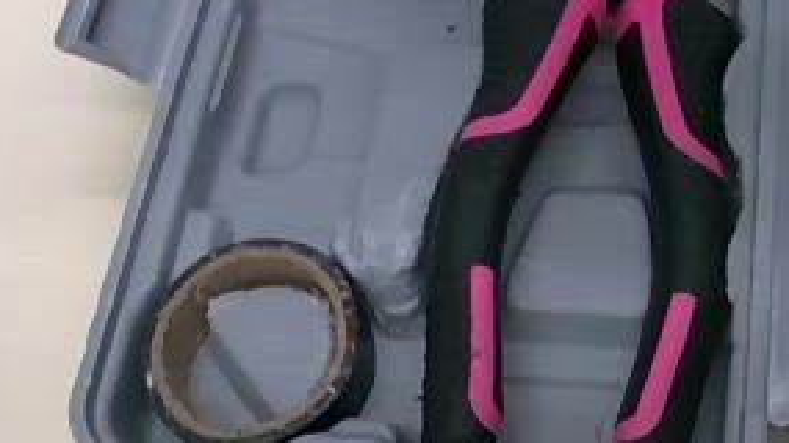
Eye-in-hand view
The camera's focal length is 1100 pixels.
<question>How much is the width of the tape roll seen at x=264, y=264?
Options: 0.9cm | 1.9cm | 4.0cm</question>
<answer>4.0cm</answer>
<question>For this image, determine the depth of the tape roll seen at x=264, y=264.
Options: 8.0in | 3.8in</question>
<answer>8.0in</answer>
